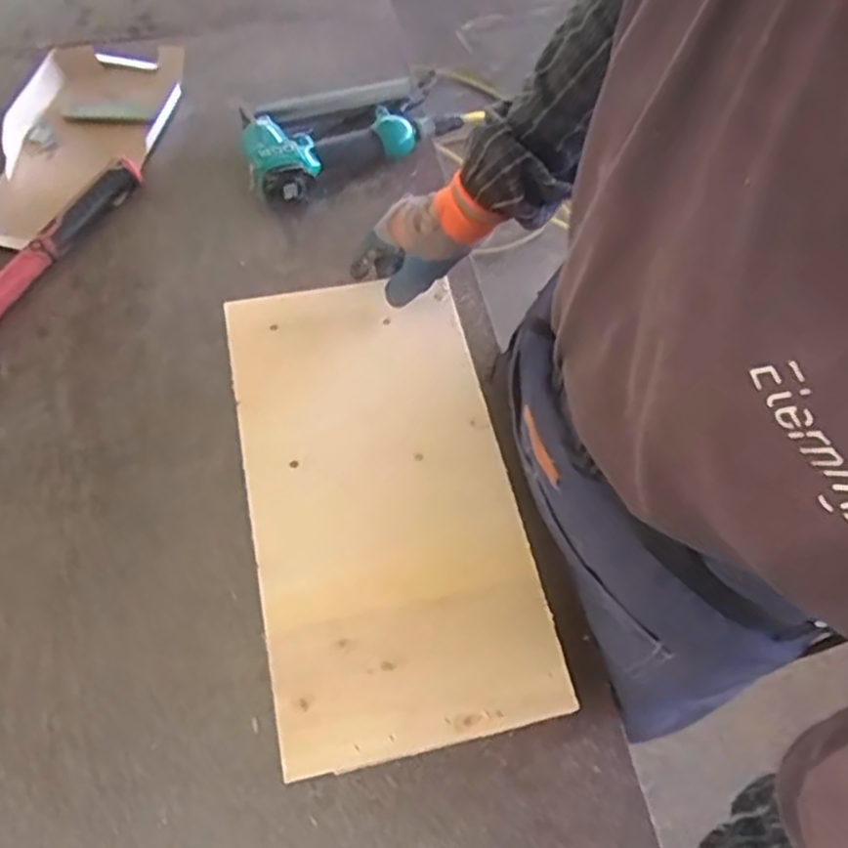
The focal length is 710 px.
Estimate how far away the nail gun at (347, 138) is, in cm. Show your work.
Endpoints: (248, 163), (483, 110)
True size: about 28.4 cm
Apparent size = sqrt((483 - 248)^2 + (163 - 110)^2) = 241 px
Distance from the camera = focal length * true size / apparent size = 710 * 28.4 / 241 = 83.7 cm
